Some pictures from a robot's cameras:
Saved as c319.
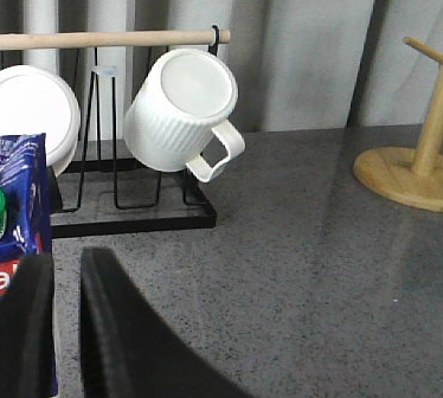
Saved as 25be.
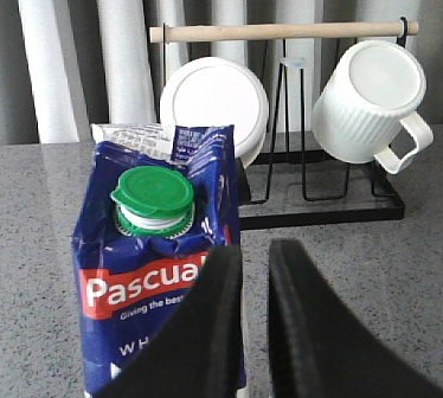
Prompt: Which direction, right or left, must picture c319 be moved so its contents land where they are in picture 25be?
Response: right

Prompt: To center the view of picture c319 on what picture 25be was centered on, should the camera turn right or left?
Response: left

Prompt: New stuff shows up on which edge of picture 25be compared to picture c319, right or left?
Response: left

